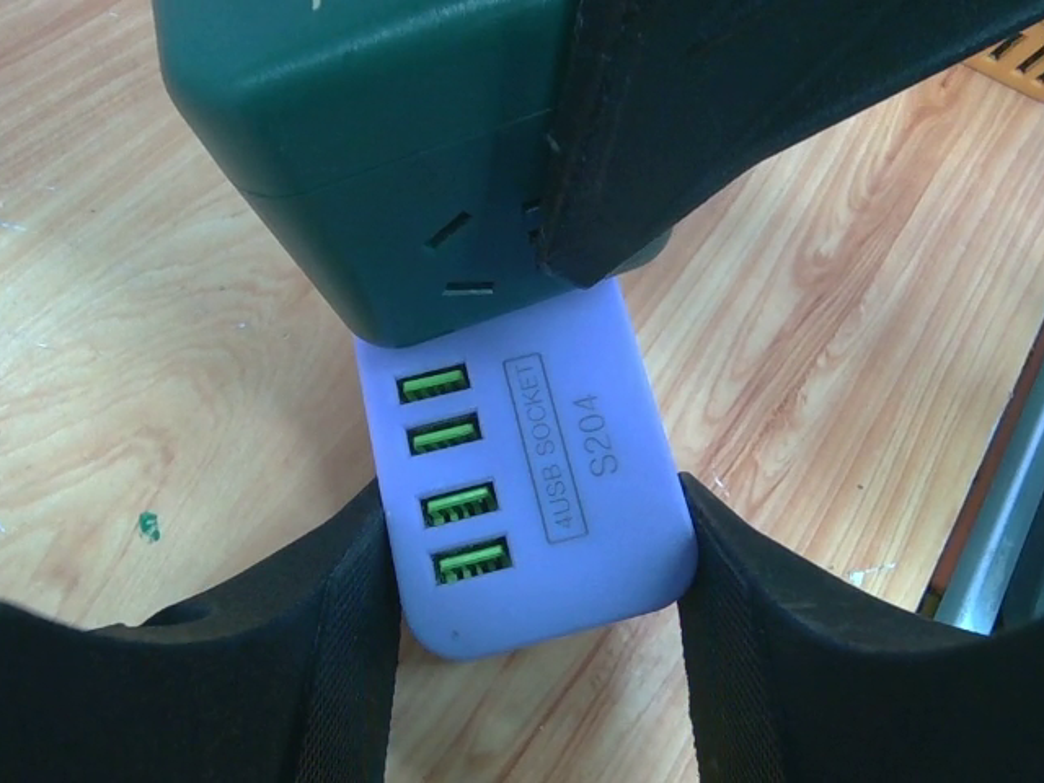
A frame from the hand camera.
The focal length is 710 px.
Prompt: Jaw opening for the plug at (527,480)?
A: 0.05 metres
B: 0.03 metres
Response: A: 0.05 metres

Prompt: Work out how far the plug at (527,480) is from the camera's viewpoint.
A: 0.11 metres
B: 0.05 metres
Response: A: 0.11 metres

